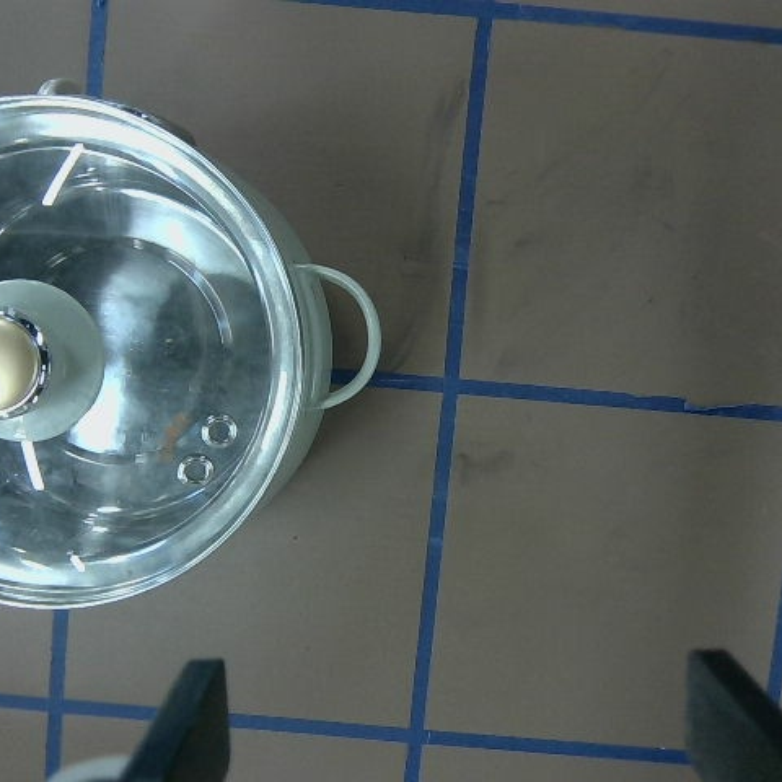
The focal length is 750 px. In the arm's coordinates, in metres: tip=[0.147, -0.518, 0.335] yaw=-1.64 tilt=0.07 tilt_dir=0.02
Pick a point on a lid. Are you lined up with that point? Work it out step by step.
Lid: at (85, 333)
Going straight down, the gripper lands at: (419, 468)
Error right in the image: about -0.145 m
Error up in the image: about 0.081 m
Image right, in the arm's axes = (cos(yaw), sin(yaw)) = (cos(-1.64), sin(-1.64)) = (-0.069, -0.998)
Image up, in the arm's axes = (-sin(yaw), cos(yaw)) = (0.998, -0.069)
Move = error right * image right + error up * image up = -0.145 * (-0.069, -0.998) + 0.081 * (0.998, -0.069) = (0.091, 0.139) m
Goal = tip + move = (0.147, -0.518) + (0.091, 0.139) = (0.238, -0.379) m
Length of the move = sqrt(0.091^2 + 0.139^2) = 0.166 m
Lined up (within 0.02 m)? 0.166 >= 0.02, so no
